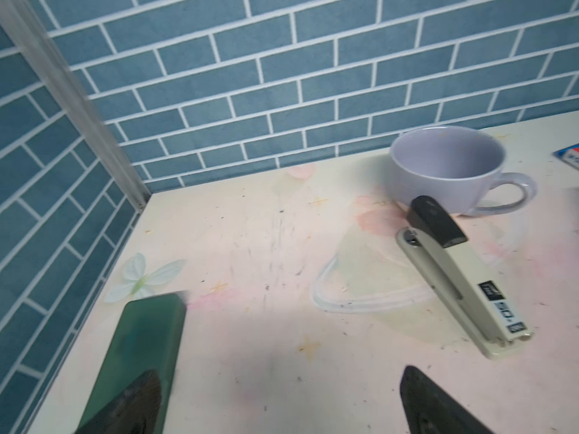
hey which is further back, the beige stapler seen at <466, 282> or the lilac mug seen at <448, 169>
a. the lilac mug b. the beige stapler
a
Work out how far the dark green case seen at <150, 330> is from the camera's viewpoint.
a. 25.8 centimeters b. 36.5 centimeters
a
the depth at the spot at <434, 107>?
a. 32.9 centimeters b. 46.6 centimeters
b
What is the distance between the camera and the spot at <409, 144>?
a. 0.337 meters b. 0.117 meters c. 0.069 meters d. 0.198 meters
a
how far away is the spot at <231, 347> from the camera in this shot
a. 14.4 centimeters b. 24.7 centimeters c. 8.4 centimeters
b
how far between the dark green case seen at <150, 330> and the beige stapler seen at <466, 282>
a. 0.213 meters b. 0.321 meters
b
